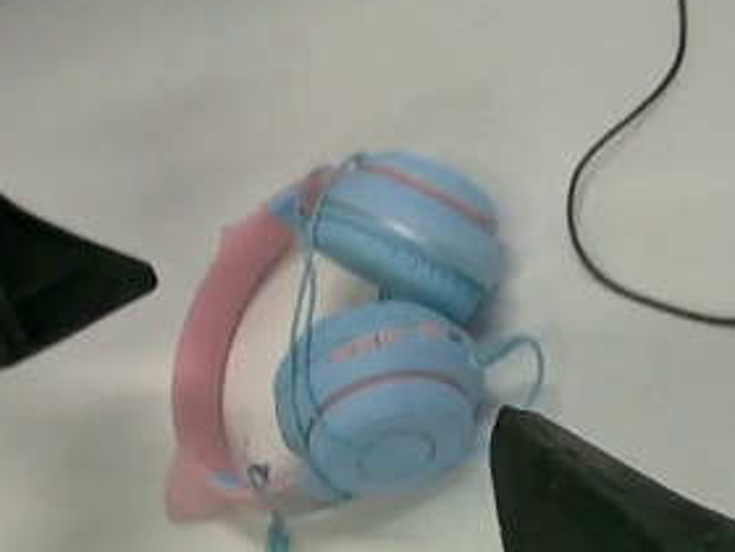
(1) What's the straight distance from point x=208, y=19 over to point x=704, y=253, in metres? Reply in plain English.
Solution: The Euclidean distance from point x=208, y=19 to point x=704, y=253 measures 0.388 m.
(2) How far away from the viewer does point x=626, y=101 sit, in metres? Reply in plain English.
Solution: From the viewpoint of this photo, point x=626, y=101 is 0.491 m away.
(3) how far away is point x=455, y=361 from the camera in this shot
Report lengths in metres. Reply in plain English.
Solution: The distance from the camera to point x=455, y=361 is 0.417 m.
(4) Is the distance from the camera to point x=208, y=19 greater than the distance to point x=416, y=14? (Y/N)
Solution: Y
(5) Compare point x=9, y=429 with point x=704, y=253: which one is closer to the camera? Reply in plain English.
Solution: Between point x=9, y=429 and point x=704, y=253, the one that comes first in depth is point x=704, y=253.
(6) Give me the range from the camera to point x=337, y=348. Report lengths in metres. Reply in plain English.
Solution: Seen from the camera, point x=337, y=348 lies at a depth of 0.420 m.
